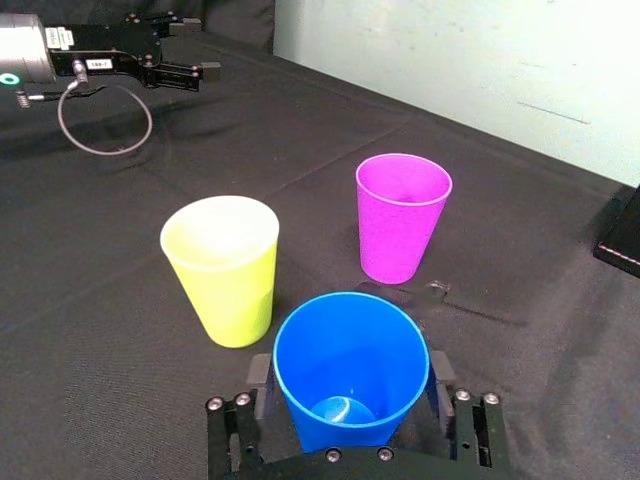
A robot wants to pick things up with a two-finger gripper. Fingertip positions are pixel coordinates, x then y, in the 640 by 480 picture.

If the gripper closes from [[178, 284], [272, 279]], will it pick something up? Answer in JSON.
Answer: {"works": false, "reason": "too_narrow"}

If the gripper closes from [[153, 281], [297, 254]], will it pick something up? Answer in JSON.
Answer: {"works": true}

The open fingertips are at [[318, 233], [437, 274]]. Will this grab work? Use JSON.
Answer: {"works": false, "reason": "slips"}

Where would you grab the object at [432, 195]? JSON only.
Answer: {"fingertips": [[339, 202], [457, 222]]}

